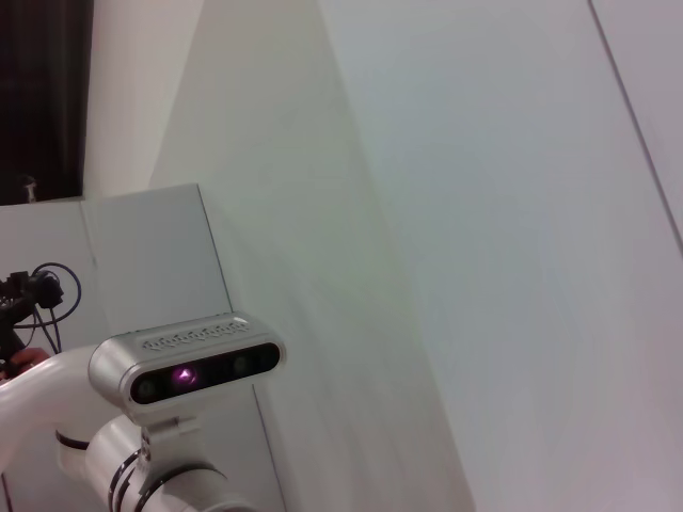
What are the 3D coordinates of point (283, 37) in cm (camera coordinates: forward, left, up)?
(120.3, 12.1, 40.7)

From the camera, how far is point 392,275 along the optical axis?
1030 mm

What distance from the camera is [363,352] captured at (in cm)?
117.1

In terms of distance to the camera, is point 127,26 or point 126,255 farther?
point 127,26

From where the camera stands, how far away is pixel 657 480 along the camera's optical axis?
568mm

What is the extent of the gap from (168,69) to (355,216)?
105.6 cm

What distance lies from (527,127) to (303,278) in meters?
0.801

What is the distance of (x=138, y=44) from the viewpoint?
2112 mm

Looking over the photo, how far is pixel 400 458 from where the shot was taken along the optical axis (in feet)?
3.685

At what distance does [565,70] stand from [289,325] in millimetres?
1010

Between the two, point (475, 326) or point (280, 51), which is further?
point (280, 51)

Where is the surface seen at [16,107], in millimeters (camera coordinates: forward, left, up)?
(3526, 1794, 814)

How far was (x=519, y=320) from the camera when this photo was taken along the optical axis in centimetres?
68.5

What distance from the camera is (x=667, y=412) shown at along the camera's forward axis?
541 millimetres

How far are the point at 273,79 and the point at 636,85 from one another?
88.4cm

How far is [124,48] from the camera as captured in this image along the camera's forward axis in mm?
2275

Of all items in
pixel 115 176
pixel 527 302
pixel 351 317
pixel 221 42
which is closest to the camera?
pixel 527 302

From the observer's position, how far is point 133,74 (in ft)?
7.320

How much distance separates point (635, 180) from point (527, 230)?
13.5cm

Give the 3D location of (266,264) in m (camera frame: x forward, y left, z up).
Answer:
(1.511, 0.193, -0.015)

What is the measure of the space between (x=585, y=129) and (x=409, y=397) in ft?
2.030

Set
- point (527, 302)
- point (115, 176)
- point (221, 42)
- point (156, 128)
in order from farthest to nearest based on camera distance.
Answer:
point (115, 176)
point (156, 128)
point (221, 42)
point (527, 302)

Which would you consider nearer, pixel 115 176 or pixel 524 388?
pixel 524 388
